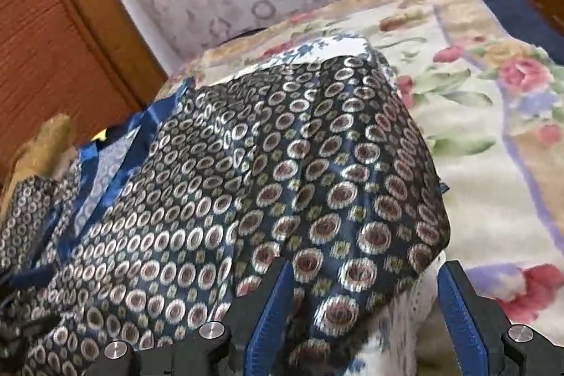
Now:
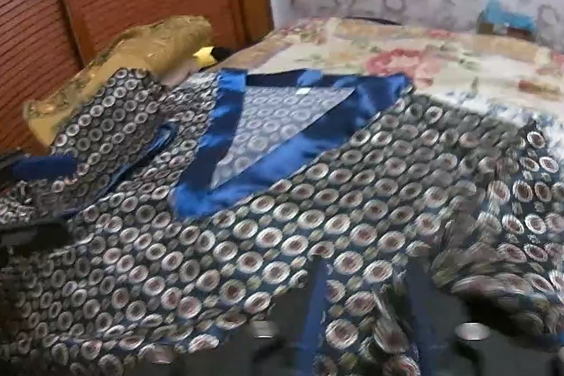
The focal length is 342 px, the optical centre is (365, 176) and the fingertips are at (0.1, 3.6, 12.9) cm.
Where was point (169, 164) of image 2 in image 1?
[57, 234]
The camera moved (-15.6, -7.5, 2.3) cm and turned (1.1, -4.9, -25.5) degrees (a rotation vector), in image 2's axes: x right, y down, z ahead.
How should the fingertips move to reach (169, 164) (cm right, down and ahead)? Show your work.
Same point in image 1: (57, 234)
Lens distortion: too large to triangulate
Depth by eye ~ 29.0 cm
Right of the camera ~ -18.9 cm
Down from the camera ~ -1.2 cm
From the fingertips = (right, down, depth) - fingertips = (-18.9, -1.2, 29.0) - (0.1, 3.6, 12.9) = (-19.0, -4.8, 16.1) cm
Between the fingers? no
